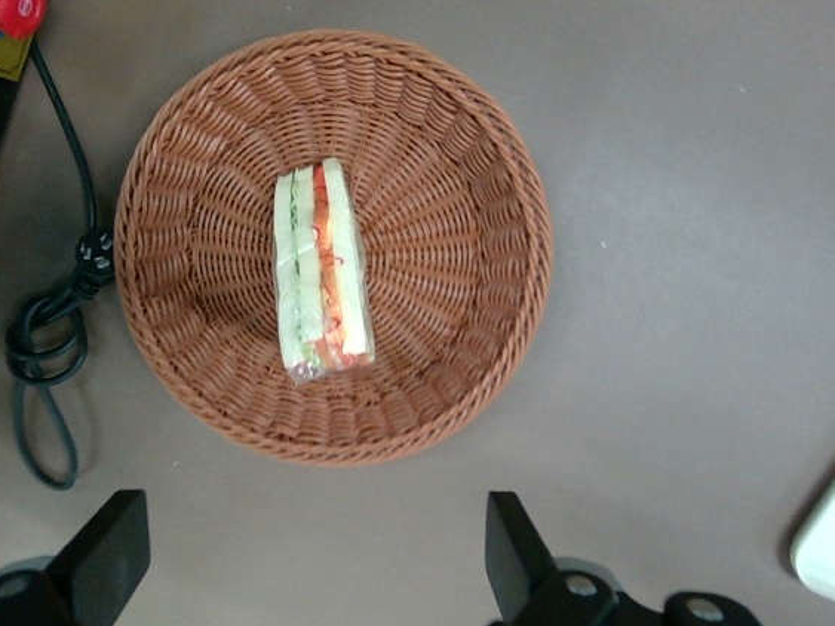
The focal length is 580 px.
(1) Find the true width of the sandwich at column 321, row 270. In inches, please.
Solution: 2.2 in
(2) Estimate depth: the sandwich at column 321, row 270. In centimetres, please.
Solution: 34.4 cm
